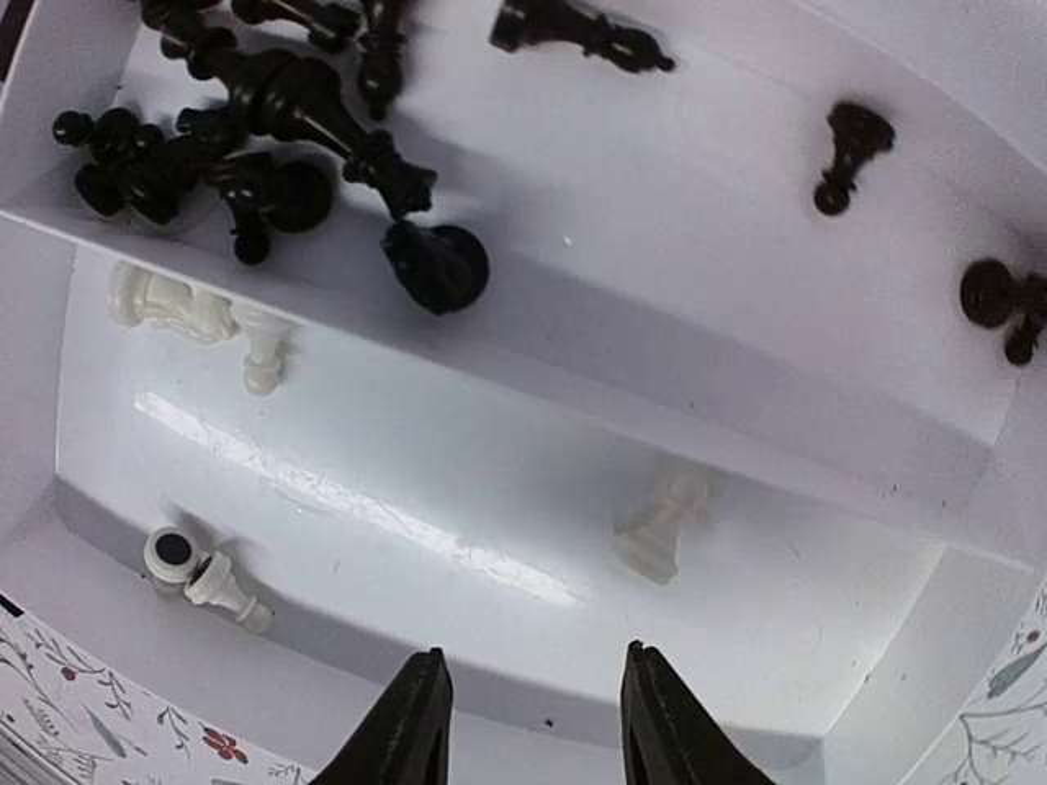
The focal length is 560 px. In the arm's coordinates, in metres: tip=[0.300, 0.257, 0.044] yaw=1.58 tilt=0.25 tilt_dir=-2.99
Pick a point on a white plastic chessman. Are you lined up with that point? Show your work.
White plastic chessman: pixel (648, 535)
Spot straight below the gripper: (537, 582)
Offset right in the picture ≈ 0.025 m
Offset up in the picture ≈ 0.013 m
Picture right, in the arm's axes = (cos(yaw), sin(yaw)) = (cos(1.58), sin(1.58)) = (-0.009, 1.000)
Picture up, in the arm's axes = (-sin(yaw), cos(yaw)) = (-1.000, -0.009)
Move = offset right × picture right + offset up × picture up = 0.025 × (-0.009, 1.000) + 0.013 × (-1.000, -0.009) = (-0.013, 0.025) m
Target = tip + move = (0.300, 0.257) + (-0.013, 0.025) = (0.287, 0.282) m
Length of the move = √((-0.013)² + 0.025²) = 0.028 m
Lined up (within 0.02 m)? 0.028 ≥ 0.02, so no
